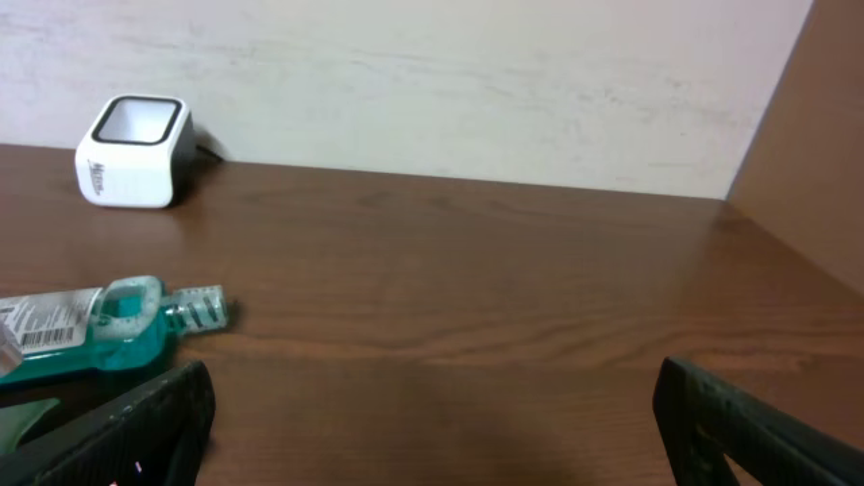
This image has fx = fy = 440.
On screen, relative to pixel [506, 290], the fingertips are lower.
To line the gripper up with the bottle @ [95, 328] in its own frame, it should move 20 cm left and 9 cm down.
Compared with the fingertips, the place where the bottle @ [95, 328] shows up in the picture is higher.
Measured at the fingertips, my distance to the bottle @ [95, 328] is 26 cm.
